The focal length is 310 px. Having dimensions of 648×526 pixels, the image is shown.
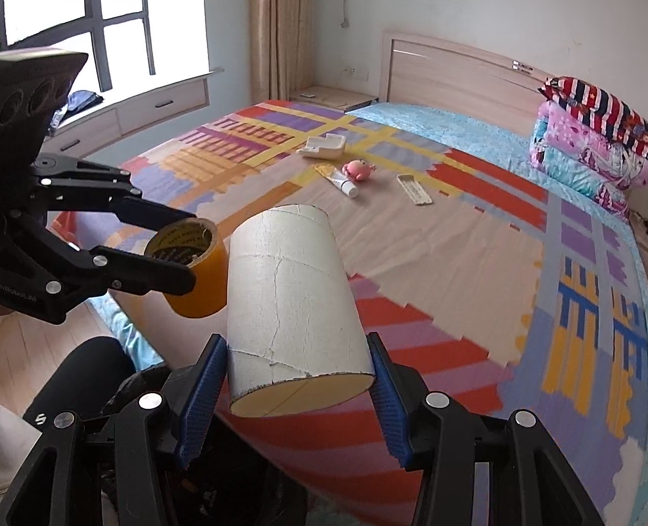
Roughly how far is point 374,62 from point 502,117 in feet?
3.002

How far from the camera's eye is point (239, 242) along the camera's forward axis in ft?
0.479

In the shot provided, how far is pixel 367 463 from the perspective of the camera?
0.153m

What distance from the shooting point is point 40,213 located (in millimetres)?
120

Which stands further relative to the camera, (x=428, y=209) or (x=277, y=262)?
(x=428, y=209)

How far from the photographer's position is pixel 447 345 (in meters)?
0.214

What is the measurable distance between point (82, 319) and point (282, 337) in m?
1.408

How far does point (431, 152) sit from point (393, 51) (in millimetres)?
1699

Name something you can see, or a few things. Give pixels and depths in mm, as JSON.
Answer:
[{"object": "headboard", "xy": [452, 72], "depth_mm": 1505}, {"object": "white box", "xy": [324, 145], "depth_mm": 432}, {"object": "white cardboard tube", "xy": [293, 306], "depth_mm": 108}, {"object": "pink toy", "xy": [359, 170], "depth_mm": 359}]

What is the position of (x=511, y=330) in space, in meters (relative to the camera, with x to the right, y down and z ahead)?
(0.159, 0.055, 0.222)

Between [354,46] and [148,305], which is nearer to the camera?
[148,305]

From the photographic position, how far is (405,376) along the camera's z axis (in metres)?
0.089

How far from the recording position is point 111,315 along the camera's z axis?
537 mm

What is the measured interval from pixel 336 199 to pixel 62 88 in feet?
0.945

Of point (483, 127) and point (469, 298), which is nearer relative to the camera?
point (469, 298)

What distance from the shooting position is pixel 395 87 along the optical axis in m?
1.784

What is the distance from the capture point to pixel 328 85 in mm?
2071

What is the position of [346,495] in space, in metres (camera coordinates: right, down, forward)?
(0.017, 0.146, 0.155)
